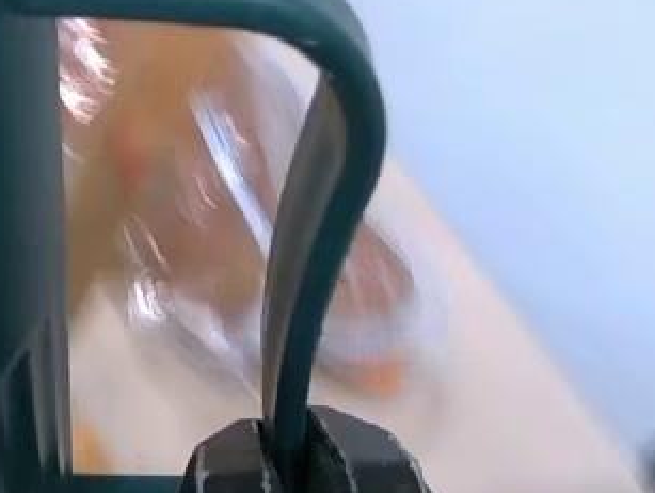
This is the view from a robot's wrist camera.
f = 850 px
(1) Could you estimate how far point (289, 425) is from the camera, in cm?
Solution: 8.7 centimeters.
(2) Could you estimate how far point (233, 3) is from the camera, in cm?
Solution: 6.3 centimeters.
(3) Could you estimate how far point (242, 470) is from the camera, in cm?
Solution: 7.7 centimeters.
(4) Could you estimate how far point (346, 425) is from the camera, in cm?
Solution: 8.6 centimeters.
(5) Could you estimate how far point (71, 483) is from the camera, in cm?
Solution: 10.3 centimeters.
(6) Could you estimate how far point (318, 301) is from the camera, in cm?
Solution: 8.3 centimeters.
